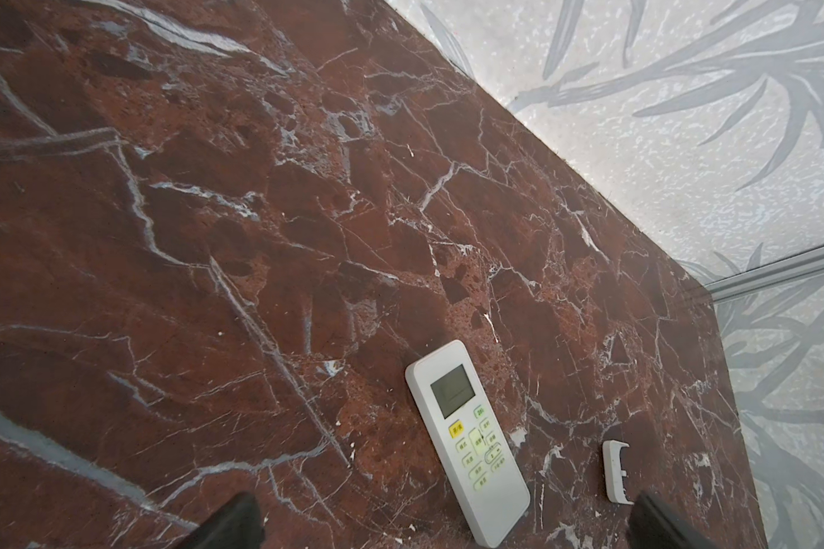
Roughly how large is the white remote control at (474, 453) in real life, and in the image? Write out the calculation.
True size ~ 13.1 cm
Edge pixels: (430, 354), (509, 531)
Size in the image = sqrt((509 - 430)**2 + (531 - 354)**2) = 194 px
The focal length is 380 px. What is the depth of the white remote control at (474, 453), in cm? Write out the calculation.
Depth = focal length * true size / size in the image = 380 * 13.1 / 194 = 25.7 cm
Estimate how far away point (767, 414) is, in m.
0.675
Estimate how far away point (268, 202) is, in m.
0.248
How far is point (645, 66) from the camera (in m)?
0.458
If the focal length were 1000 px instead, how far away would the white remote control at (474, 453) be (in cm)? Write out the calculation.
Depth = focal length * true size / size in the image = 1000 * 13.1 / 194 = 67.5 cm
